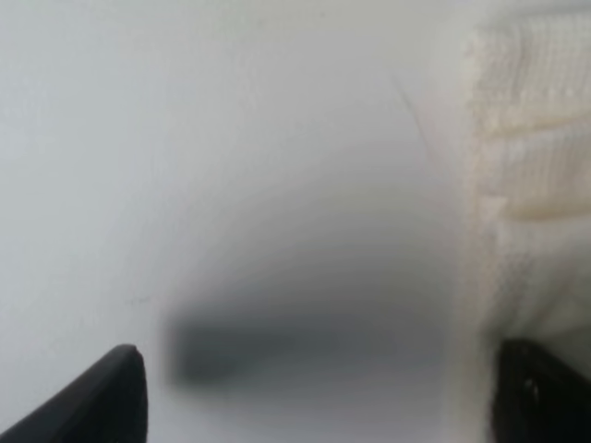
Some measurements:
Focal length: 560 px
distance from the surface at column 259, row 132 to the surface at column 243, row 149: 0.005 meters
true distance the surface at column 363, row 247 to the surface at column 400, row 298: 0.013 meters
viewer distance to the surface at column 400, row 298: 0.114 meters
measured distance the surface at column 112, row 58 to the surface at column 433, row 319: 0.079 meters
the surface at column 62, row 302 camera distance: 0.121 meters
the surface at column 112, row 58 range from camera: 0.103 meters
